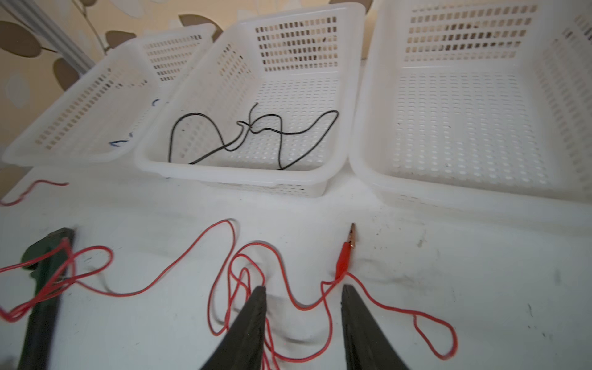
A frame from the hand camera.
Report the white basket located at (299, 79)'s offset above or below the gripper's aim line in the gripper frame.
Up: 6.8 cm.
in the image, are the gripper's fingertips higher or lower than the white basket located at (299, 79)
Lower.
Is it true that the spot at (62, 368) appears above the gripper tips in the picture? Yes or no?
No.
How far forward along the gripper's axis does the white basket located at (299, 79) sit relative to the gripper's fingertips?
42.3 cm.
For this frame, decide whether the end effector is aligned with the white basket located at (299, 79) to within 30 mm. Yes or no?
No.
